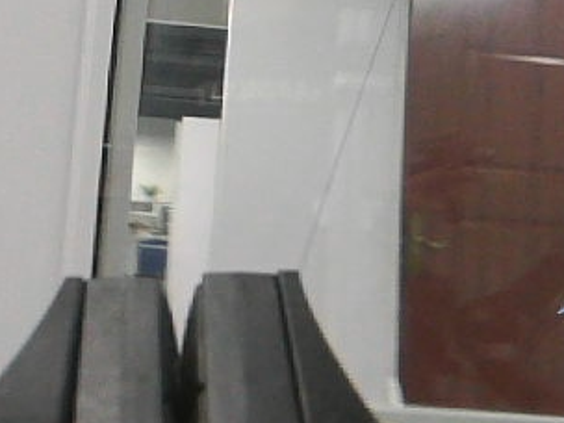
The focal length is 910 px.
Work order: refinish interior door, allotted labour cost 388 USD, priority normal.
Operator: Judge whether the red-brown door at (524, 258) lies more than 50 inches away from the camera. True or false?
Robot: False
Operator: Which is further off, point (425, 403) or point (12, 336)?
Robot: Point (425, 403)
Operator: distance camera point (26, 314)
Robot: About 18.0 inches
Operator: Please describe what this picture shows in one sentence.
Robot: The picture shows an indoor scene with two dark gripper fingers in the foreground, a pale wall with a narrow opening into a room on the left, and a glossy reddish-brown surface with a handle on the right.
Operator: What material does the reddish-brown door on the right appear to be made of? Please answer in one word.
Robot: Wood
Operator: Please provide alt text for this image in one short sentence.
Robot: Dark gripper fingers point towards a pale wall beside a reddish-brown door.
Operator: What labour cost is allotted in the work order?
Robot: 388 USD
